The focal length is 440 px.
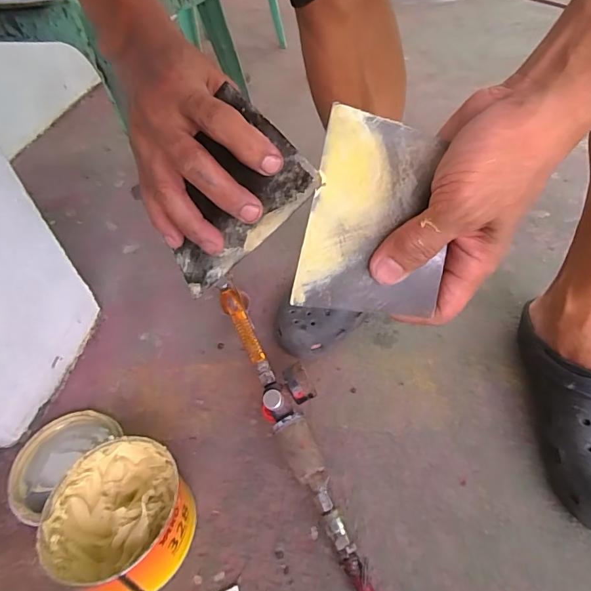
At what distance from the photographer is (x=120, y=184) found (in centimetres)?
99.1

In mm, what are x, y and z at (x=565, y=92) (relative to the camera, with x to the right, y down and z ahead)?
(134, -101, 202)

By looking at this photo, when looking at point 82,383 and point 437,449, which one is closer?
point 437,449

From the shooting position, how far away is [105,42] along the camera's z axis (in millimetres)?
303

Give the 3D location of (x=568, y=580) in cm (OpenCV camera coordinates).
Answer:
(24.3, 24.8, 41.5)

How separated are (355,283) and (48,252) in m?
0.465

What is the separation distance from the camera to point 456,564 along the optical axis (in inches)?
17.00

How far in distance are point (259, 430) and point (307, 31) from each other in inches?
17.67

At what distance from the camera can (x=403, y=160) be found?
0.249m

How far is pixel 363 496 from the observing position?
1.572ft

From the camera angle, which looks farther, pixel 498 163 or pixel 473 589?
pixel 473 589

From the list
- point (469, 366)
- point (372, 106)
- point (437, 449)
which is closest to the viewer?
point (372, 106)

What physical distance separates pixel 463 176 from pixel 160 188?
190mm

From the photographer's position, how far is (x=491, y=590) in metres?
0.415

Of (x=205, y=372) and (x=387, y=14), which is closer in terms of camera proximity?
(x=387, y=14)

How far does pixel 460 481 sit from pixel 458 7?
1774 mm

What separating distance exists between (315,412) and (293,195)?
0.344 meters

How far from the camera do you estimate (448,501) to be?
46.7 cm

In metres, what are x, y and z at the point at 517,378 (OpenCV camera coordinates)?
(0.271, 0.097, 0.543)

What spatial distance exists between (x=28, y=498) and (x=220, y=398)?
227 millimetres

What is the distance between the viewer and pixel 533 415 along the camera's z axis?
1.660 feet

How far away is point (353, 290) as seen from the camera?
0.270 meters

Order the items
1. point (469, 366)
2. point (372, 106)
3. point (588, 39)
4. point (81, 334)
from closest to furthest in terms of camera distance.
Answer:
point (588, 39) < point (372, 106) < point (469, 366) < point (81, 334)
